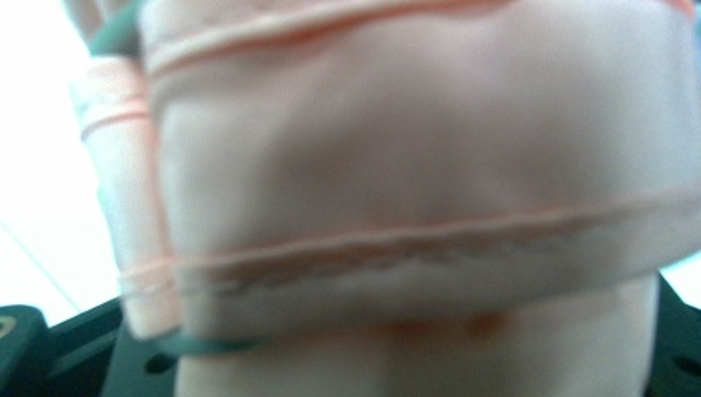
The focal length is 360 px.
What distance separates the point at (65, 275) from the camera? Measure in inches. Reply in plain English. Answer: The point at (65, 275) sits 8.0 inches from the camera.
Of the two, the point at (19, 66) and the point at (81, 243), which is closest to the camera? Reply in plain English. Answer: In this photo, of the point at (19, 66) and the point at (81, 243), the one closer to the camera is the point at (81, 243).
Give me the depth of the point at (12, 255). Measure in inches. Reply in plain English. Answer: From where the picture was taken, the point at (12, 255) is about 7.9 inches away.
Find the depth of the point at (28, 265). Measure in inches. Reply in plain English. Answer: By my estimate, the point at (28, 265) is 7.9 inches from the camera.
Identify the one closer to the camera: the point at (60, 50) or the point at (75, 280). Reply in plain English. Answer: In the comparison between the point at (60, 50) and the point at (75, 280), the closer to the camera is the point at (75, 280).
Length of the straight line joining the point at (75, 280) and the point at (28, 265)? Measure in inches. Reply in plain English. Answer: distance from the point at (75, 280) to the point at (28, 265) is roughly 1.0 inches
